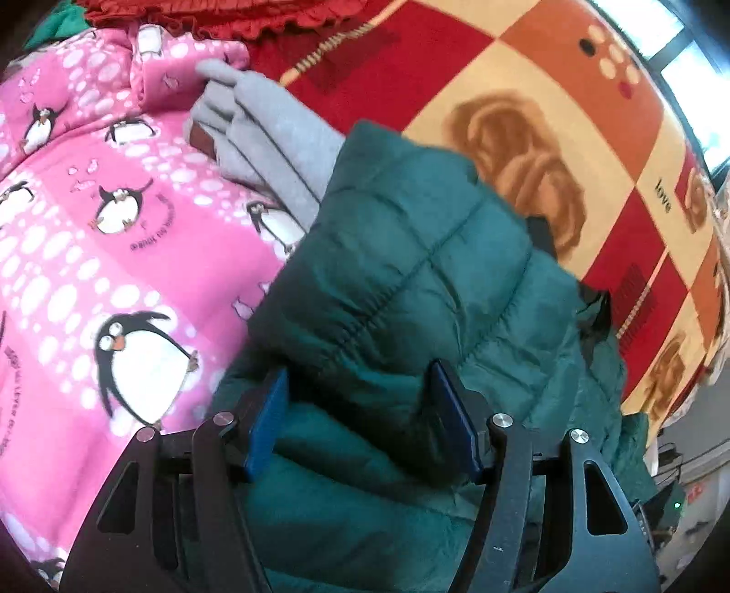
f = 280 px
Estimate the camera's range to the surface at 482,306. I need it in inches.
4.5
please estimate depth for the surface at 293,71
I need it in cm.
21.9
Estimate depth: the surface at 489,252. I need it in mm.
122
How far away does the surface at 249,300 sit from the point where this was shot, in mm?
149
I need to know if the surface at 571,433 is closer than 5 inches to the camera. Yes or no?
Yes.
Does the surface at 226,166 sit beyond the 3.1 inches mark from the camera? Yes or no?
Yes.
